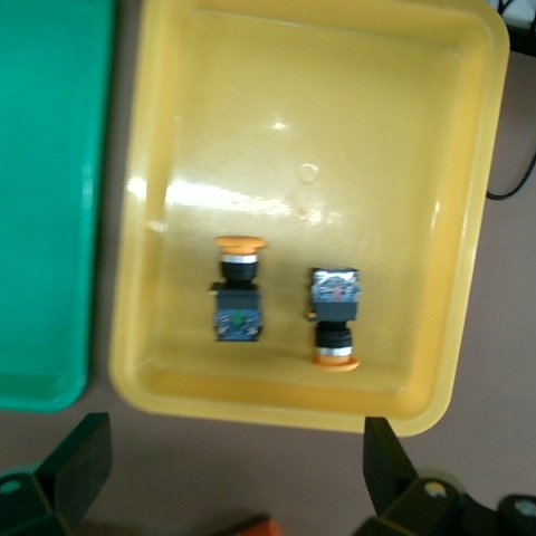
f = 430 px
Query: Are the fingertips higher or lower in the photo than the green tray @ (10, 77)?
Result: lower
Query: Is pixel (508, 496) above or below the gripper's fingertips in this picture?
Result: below
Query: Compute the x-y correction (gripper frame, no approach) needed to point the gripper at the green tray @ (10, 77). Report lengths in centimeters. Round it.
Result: 19 centimeters to the left, then 19 centimeters up
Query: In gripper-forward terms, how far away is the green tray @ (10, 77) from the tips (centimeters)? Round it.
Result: 19 centimeters
